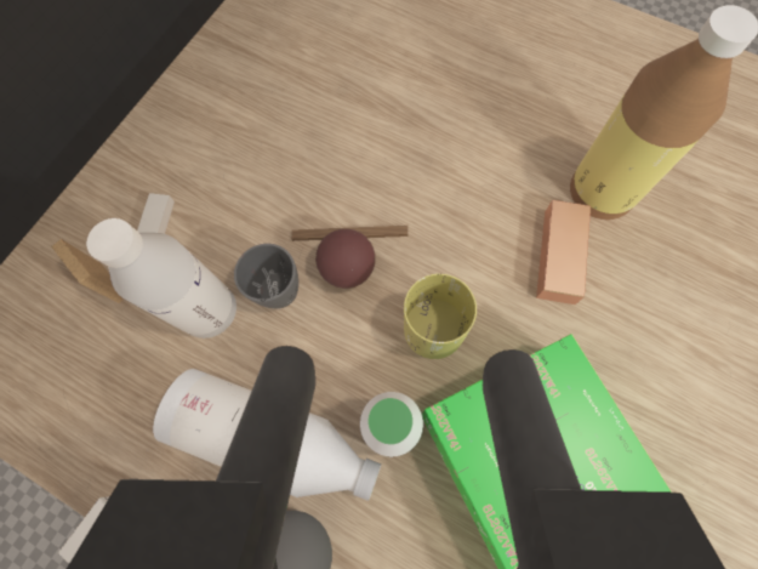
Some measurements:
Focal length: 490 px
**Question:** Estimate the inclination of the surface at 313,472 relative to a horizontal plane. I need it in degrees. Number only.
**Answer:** 33

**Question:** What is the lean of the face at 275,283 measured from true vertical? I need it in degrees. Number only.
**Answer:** 90

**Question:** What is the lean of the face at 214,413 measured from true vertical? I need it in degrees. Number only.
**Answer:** 79

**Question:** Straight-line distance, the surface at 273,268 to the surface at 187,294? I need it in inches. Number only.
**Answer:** 4

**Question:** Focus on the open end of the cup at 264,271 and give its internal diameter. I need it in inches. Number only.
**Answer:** 2

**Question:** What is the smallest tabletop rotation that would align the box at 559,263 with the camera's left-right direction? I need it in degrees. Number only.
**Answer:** 79

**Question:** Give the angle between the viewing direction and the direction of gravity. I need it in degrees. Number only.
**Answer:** 18

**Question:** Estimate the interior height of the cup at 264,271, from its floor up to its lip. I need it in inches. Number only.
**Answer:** 2

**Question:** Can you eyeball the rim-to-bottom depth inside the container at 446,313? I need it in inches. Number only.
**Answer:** 3

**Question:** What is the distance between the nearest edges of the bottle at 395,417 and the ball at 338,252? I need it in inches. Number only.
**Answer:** 4

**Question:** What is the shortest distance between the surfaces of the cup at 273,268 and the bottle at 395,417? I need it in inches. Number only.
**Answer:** 5

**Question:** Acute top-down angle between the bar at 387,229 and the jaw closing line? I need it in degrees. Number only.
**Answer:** 3

